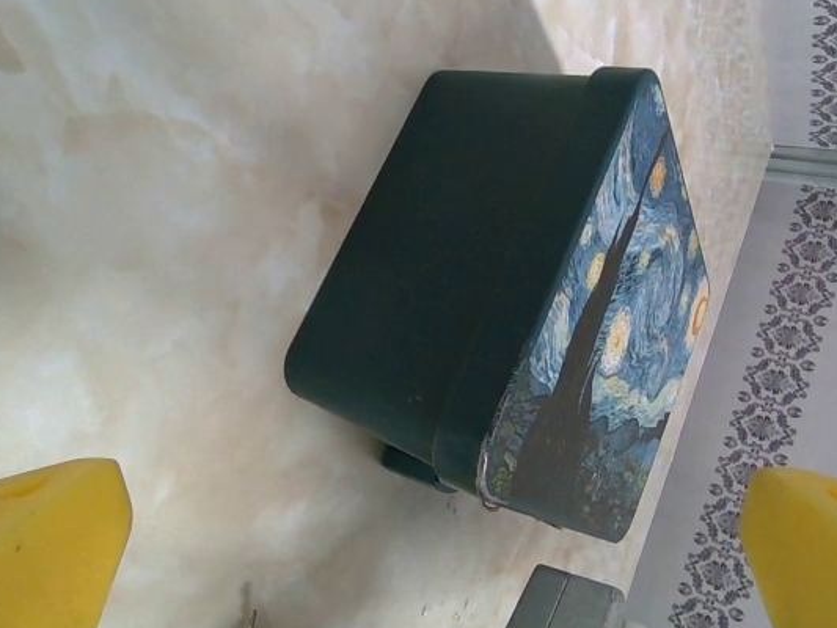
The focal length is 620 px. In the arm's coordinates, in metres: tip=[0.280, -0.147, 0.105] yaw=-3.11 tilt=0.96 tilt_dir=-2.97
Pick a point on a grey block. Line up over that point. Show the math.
Grey block: pixel (567, 613)
Going straight down, the gripper lands at: (116, 338)
Offset right in the picture ≈ 0.047 m
Offset up in the picture ≈ -0.065 m
Picture right, in the arm's axes = (cos(yaw), sin(yaw)) = (cos(-3.11), sin(-3.11)) = (-1.000, -0.032)
Picture up, in the arm's axes = (-sin(yaw), cos(yaw)) = (0.032, -1.000)
Move = offset right × picture right + offset up × picture up = 0.047 × (-1.000, -0.032) + (-0.065) × (0.032, -1.000) = (-0.049, 0.063) m
Target = tip + move = (0.280, -0.147) + (-0.049, 0.063) = (0.231, -0.084) m
Length of the move = √((-0.049)² + 0.063²) = 0.080 m
Lined up before the move (within 0.02 m)? 0.080 ≥ 0.02, so no
